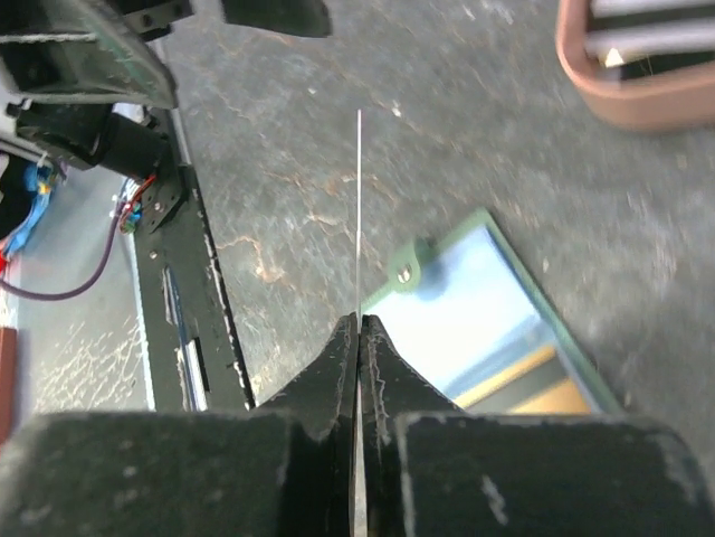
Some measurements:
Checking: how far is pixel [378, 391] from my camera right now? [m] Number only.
0.087

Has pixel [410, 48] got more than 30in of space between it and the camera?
no

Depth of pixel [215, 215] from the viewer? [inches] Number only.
18.5

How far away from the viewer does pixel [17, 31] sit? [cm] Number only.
19.0

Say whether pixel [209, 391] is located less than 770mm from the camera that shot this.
yes

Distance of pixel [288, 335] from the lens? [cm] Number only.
35.4

